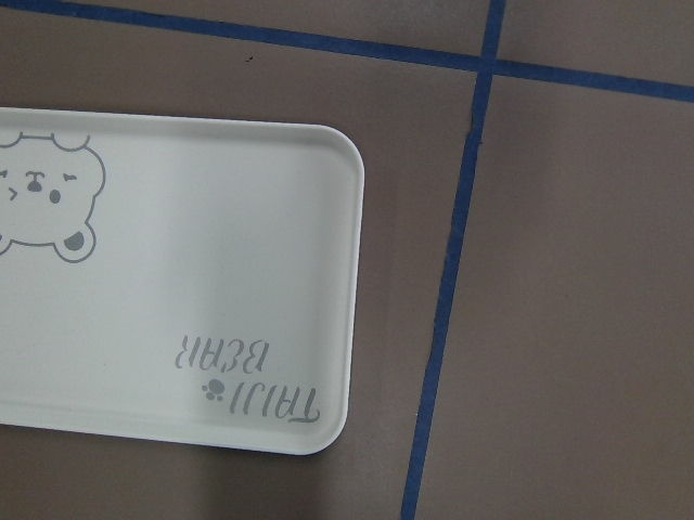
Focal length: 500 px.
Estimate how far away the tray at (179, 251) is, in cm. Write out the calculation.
Actual size ≈ 22.4 cm
Edge pixels: (165, 439), (183, 118)
Size in pixels = √((183 - 165)² + (439 - 118)²) = 322 px
Distance = focal length · actual size / size in pixels = 500 · 22.4 / 322 = 34.8 cm
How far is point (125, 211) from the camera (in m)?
0.352
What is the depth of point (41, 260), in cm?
35.7
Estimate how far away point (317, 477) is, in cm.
35.3
